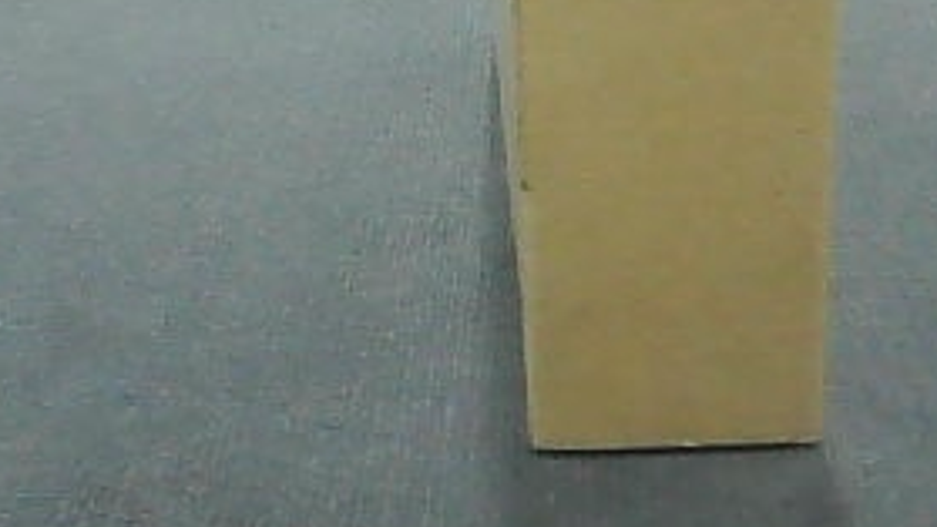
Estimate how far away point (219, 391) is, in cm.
34.4
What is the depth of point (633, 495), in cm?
30.6
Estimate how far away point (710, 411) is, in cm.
30.3
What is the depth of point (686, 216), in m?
0.289
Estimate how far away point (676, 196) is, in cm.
28.7
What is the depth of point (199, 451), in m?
0.323
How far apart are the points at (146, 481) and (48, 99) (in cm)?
20.4
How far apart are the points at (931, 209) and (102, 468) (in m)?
0.210
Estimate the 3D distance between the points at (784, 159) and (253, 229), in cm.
17.0
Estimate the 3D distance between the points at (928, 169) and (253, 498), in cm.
20.6
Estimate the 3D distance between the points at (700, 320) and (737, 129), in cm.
3.7
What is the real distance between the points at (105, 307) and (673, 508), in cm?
14.7
